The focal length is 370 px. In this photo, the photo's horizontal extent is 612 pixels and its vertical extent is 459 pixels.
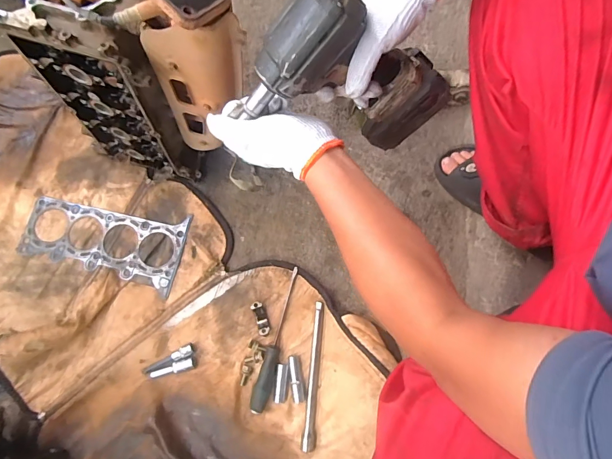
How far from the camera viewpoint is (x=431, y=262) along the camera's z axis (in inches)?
14.42

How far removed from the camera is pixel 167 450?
628mm

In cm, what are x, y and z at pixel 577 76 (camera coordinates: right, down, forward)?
(26.6, -15.1, 37.4)

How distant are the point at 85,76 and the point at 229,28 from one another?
0.223 meters

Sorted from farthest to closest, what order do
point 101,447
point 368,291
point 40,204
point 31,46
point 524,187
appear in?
point 40,204, point 101,447, point 524,187, point 31,46, point 368,291

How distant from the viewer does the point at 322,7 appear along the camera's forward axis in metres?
0.321

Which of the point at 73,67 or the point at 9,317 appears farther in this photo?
the point at 9,317

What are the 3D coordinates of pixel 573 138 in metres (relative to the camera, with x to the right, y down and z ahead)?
(0.282, -0.097, 0.404)

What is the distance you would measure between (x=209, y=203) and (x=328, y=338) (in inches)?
13.95

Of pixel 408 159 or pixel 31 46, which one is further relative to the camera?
pixel 408 159

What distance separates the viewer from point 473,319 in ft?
1.057

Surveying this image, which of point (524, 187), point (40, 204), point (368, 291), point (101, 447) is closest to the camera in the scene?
point (368, 291)

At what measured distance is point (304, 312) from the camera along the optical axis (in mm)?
703

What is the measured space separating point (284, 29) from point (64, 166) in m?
0.631

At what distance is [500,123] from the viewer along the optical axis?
1.576 feet

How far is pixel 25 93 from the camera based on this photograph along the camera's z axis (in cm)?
79.0

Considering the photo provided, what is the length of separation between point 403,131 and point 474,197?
0.269m

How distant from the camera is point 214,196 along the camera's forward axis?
75.5 centimetres

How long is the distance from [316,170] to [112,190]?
54.4 cm

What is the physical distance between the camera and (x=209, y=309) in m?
0.695

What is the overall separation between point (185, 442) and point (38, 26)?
25.99 inches

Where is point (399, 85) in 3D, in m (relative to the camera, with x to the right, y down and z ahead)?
(0.113, -0.178, 0.456)
